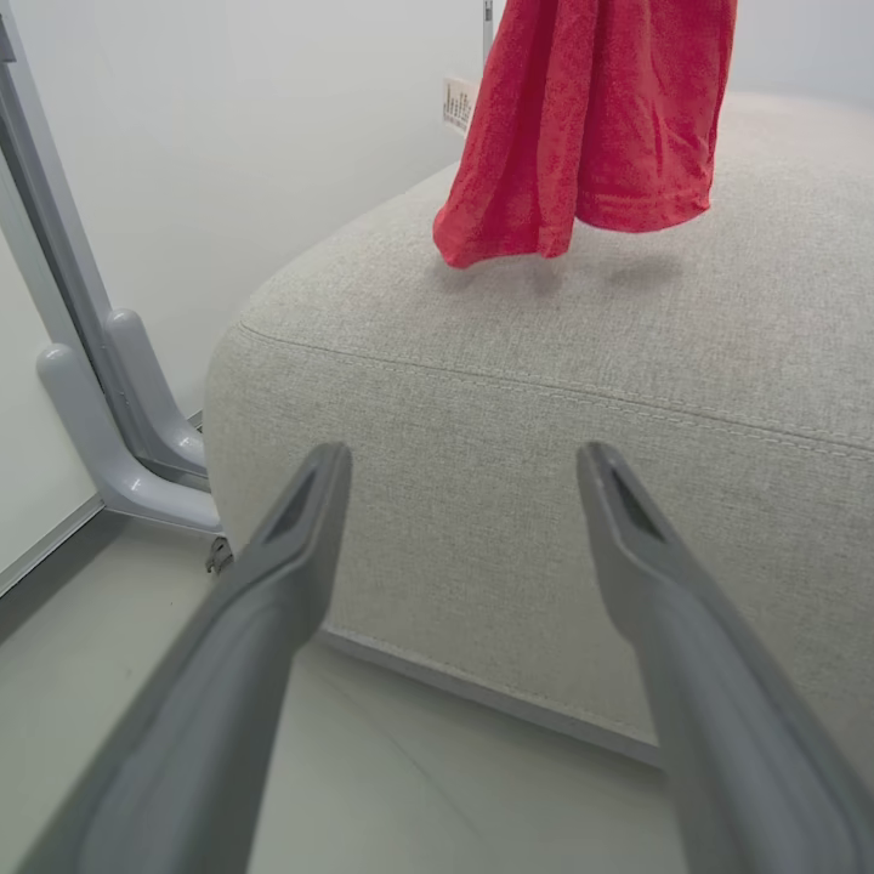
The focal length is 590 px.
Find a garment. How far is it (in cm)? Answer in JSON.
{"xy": [605, 71], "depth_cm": 27.5}
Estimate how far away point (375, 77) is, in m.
0.967
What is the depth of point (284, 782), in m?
0.459
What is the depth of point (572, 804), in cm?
44.7
